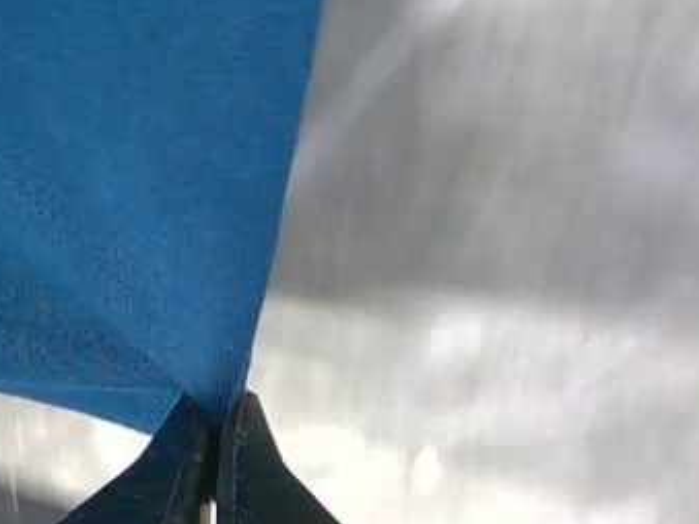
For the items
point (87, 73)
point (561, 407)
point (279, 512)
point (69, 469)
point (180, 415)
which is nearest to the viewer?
point (279, 512)

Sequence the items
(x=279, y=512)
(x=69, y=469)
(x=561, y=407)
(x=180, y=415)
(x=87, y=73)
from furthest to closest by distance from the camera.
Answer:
(x=69, y=469) > (x=561, y=407) > (x=87, y=73) > (x=180, y=415) > (x=279, y=512)

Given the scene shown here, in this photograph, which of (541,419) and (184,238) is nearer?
(184,238)

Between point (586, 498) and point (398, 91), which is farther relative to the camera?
point (586, 498)

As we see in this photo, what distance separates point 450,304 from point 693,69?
64 millimetres

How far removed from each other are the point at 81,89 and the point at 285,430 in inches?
4.09

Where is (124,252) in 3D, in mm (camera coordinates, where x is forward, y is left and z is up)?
(154, 44, 2)

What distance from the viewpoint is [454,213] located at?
0.160m

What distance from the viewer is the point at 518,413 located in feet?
0.631

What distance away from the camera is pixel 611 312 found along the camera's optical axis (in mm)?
170

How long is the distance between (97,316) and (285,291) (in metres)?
0.043

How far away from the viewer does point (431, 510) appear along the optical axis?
0.222m

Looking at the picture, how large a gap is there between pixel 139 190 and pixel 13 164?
2.7 centimetres

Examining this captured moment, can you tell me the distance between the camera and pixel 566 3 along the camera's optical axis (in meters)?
0.133

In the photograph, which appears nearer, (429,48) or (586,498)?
(429,48)

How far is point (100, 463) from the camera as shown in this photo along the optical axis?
234 millimetres

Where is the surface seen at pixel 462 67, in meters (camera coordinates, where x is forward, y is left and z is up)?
(0.141, -0.019, 0.033)

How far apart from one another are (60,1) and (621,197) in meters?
0.106

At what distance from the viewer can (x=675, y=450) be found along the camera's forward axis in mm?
193

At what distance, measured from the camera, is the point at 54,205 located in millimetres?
155

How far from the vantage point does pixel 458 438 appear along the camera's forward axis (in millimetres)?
201

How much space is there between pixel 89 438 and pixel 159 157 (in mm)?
113

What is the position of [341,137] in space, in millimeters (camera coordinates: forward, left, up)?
(153, 2, 23)
